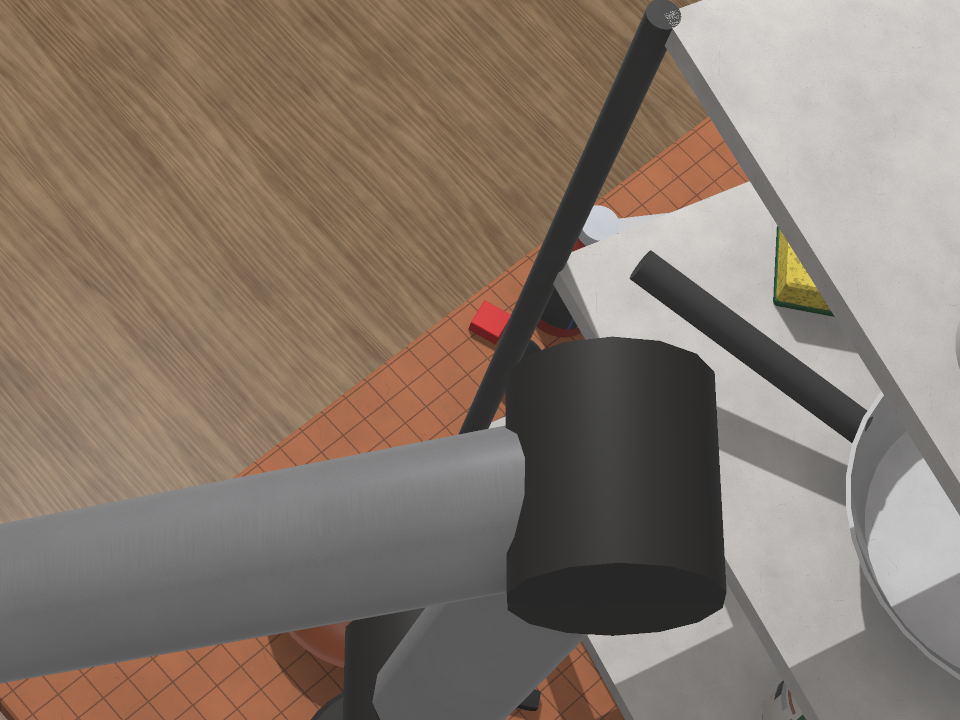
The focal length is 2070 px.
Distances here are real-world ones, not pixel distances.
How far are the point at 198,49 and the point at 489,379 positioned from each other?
4.364 ft

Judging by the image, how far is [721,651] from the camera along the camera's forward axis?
5.029 feet

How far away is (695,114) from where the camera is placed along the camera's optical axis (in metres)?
2.79

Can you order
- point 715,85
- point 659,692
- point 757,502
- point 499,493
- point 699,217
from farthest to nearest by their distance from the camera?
point 659,692
point 699,217
point 757,502
point 715,85
point 499,493

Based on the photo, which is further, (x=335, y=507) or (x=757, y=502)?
(x=757, y=502)

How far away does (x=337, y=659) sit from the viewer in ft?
4.82

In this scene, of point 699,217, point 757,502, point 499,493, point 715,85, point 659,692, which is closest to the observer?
point 499,493

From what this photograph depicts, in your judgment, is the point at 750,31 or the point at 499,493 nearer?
the point at 499,493

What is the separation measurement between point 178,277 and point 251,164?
0.19 metres

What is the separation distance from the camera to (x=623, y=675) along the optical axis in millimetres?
1511

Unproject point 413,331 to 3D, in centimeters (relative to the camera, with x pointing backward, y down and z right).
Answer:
(-256.7, -3.5, -8.3)

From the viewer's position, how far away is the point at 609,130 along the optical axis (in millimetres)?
1172

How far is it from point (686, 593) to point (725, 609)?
0.63 metres

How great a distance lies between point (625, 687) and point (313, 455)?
11.41 inches

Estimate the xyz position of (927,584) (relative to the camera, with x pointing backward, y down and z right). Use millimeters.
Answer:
(-1274, 138, 276)

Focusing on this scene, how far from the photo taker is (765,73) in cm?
108.0

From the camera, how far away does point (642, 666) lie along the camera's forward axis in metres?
1.52

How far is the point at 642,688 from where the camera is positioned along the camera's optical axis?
4.951 ft

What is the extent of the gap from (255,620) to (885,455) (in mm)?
501

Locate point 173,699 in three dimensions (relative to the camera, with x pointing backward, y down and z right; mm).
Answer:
(-1458, 239, -216)

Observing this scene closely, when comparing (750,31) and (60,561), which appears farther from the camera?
(750,31)

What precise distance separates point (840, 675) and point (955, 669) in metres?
0.07

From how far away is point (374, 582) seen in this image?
0.95 meters
